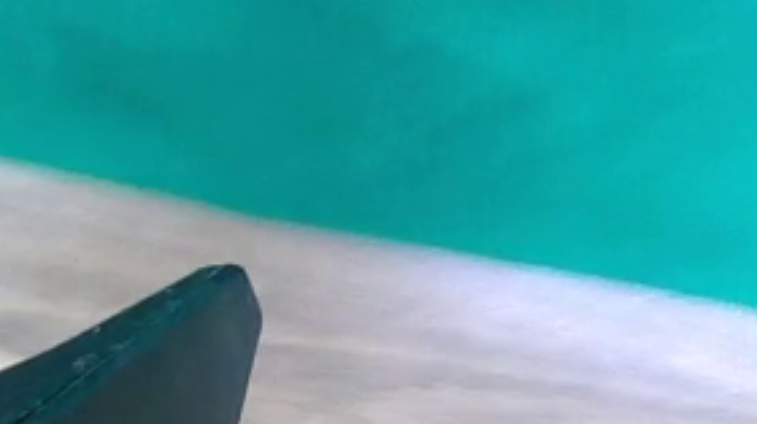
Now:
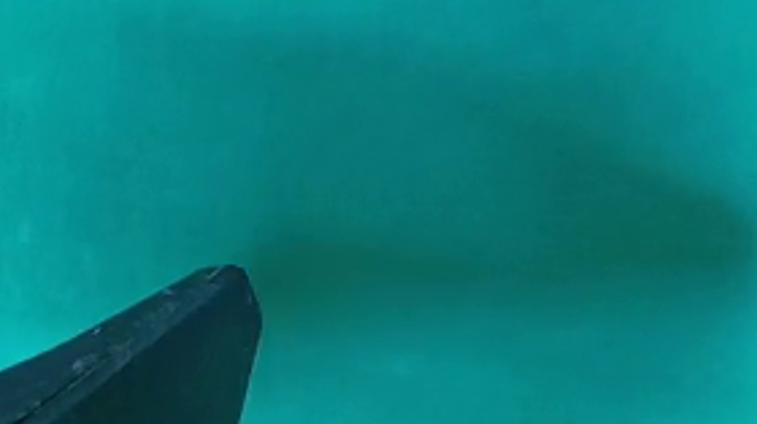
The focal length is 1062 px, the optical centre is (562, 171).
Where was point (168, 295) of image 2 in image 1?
on the gripper
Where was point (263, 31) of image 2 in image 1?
out of view
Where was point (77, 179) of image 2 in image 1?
out of view
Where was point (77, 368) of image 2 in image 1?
on the gripper
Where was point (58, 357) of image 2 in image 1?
on the gripper
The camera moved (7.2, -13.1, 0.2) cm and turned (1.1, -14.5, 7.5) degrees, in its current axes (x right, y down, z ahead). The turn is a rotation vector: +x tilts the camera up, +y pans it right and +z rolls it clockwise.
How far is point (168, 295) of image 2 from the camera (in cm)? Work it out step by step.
Match in image 1: it moves with the camera, so can't triangulate
Estimated depth ≈ 12.9 cm
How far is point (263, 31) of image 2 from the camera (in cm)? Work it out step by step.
Match in image 1: out of view, so can't triangulate
Estimated depth ≈ 14.1 cm
